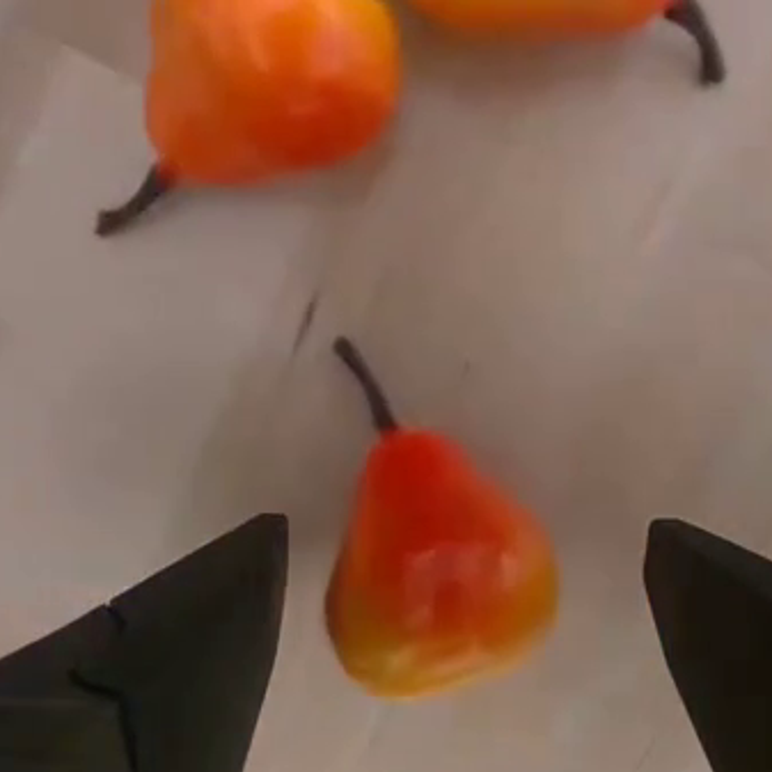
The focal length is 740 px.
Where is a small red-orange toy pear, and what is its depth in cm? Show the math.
Position in the image: (445, 583)
Opposite edges: (352, 518), (537, 525)
Size in the image = √((537 − 352)² + (525 − 518)²) = 185 px
Actual size ≈ 2.4 cm
Distance from the camera = focal length × actual size ÷ size in the image = 740 × 2.4 ÷ 185 = 9.6 cm
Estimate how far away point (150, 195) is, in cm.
10.2
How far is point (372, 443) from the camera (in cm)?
11.0
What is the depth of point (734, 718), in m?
0.087
